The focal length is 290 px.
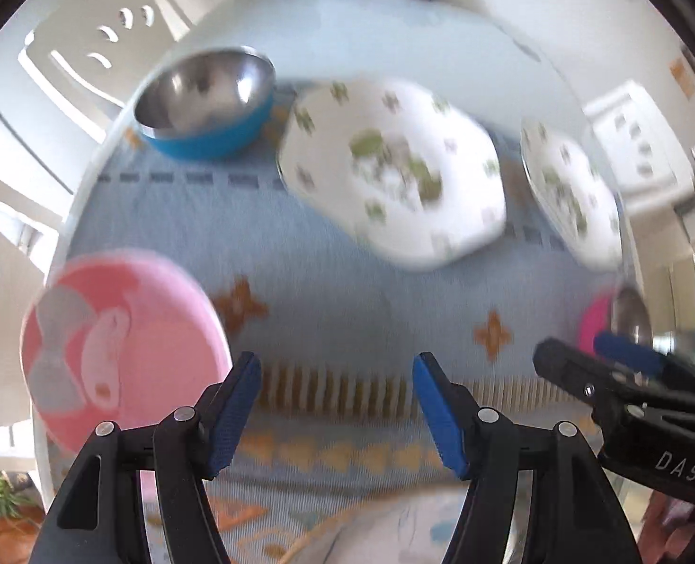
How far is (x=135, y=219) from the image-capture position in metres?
0.207

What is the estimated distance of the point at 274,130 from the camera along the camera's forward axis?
0.816 ft

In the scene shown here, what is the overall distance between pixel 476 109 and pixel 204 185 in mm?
338

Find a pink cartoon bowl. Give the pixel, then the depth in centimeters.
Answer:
(114, 354), 15.9 centimeters

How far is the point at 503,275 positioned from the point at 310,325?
18.3 cm

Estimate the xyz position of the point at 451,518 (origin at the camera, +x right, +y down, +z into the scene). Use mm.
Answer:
(89, 194, 169)

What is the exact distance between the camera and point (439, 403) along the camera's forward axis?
0.081 metres

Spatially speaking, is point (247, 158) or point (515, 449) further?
point (247, 158)

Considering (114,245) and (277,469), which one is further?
(114,245)

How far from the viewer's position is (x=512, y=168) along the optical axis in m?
0.288

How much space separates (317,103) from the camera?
0.239m

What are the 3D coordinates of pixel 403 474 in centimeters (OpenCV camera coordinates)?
(4.5, 15.1, 19.0)

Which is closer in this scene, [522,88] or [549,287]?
[549,287]

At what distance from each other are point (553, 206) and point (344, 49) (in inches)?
13.24

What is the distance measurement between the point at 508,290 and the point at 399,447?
0.170 m

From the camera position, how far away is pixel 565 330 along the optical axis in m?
0.248

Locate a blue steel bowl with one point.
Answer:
(204, 103)

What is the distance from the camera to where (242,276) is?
21.2cm

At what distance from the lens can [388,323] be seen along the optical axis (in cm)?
22.1
